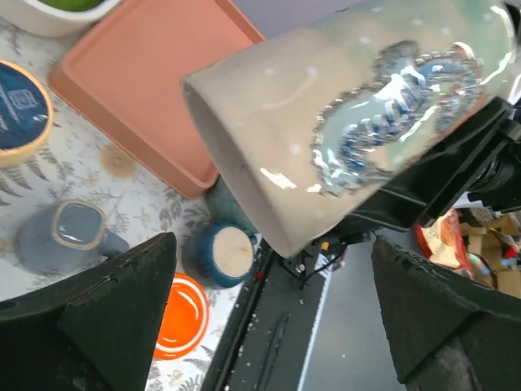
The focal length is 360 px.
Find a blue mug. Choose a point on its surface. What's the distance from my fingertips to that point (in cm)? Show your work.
Where the fingertips would meet: at (270, 239), depth ≈ 14.9 cm
Blue mug: at (218, 252), depth ≈ 43.1 cm
Ahead = object depth - fingertip depth = 43.1 - 14.9 = 28.2 cm
Right of the fingertips ≈ -6.6 cm
Down from the fingertips ≈ 5.1 cm
Total distance = √(ahead² + right² + down²) = √(28.2² + (-6.6)² + 5.1²) = 29.4 cm
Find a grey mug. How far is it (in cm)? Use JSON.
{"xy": [65, 236], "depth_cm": 30.1}
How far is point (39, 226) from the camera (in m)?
0.306
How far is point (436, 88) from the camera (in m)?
0.151
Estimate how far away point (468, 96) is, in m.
0.160
